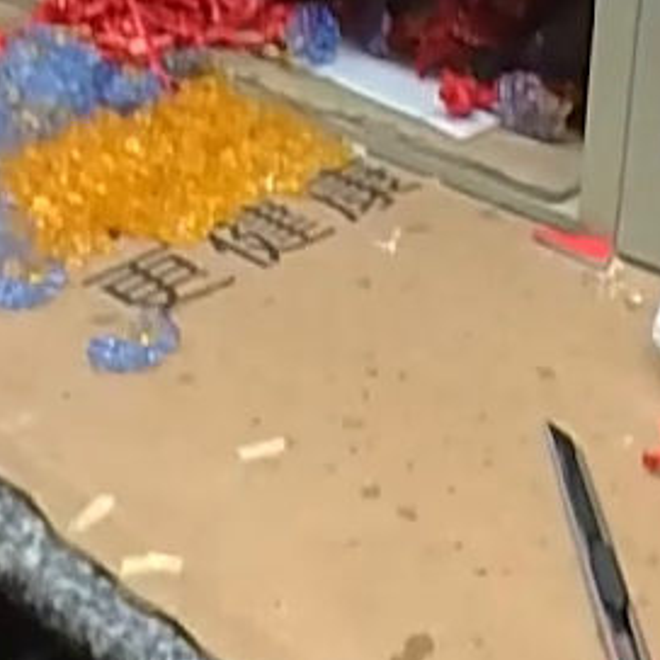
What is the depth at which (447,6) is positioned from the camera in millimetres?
709

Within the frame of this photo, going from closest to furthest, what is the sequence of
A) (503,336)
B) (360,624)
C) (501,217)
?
(360,624) < (503,336) < (501,217)

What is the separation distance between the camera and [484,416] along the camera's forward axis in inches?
19.92

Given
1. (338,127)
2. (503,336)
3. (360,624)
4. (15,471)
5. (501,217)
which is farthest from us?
(338,127)

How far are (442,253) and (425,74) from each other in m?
0.152

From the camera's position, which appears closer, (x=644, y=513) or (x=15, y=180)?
(x=644, y=513)

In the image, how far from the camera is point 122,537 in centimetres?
46.2

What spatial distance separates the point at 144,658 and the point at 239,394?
12.8cm

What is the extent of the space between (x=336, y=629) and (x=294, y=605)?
0.70 inches

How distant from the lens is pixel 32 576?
0.461 metres

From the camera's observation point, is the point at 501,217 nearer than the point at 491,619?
No

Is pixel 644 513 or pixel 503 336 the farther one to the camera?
pixel 503 336

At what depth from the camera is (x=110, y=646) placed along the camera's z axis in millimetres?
434

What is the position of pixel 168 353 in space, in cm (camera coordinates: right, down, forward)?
(-6.5, 0.9, 54.8)

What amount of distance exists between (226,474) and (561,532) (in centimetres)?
12.2

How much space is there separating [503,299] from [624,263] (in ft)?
0.192

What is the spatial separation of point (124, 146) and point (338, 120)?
0.118 meters

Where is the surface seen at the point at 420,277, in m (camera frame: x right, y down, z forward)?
(0.042, -0.024, 0.615)

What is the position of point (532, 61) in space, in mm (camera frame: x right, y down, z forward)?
(105, -138, 690)

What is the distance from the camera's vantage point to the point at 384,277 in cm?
60.7

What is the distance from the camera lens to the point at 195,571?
0.444m

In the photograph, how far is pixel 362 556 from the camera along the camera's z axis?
0.448 m

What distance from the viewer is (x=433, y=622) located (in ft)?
1.365
